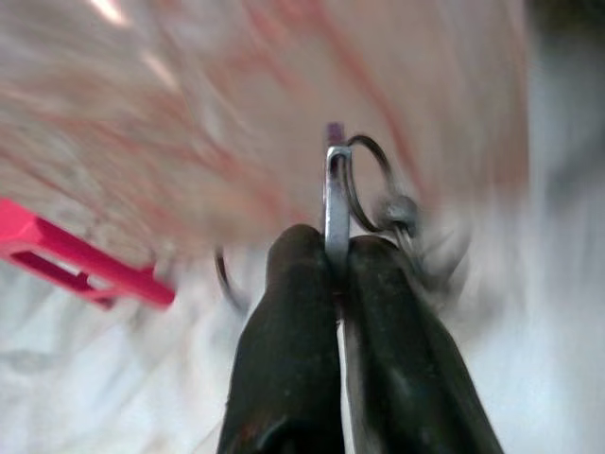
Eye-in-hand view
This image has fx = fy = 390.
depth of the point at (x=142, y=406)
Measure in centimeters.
Looks like 100.4 centimeters.
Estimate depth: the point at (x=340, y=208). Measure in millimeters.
86 millimeters, roughly.
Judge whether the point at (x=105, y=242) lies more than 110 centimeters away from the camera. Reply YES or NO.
NO
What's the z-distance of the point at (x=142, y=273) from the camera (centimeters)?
107.4 centimeters.
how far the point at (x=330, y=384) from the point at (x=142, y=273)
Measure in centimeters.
Roughly 112.0 centimeters.
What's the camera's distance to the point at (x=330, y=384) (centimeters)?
I'd estimate 6.0 centimeters.
